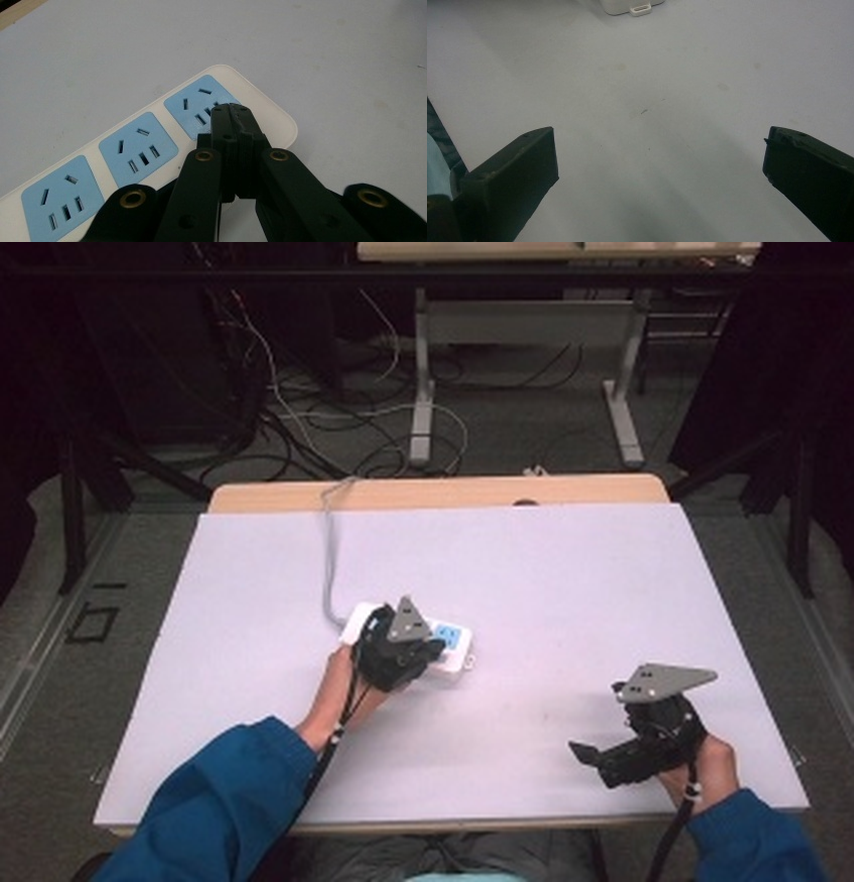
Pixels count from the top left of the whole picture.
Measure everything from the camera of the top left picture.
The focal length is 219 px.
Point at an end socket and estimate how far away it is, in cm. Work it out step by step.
Location: (198, 101)
Opposite edges: (179, 124), (220, 83)
Apparent size = √((220 - 179)² + (124 - 83)²) = 58 px
True size ≈ 3.5 cm
Distance from the camera = focal length × true size / apparent size = 219 × 3.5 / 58 = 13.2 cm
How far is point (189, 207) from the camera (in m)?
0.055
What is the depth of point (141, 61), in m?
0.188
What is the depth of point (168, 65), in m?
0.182
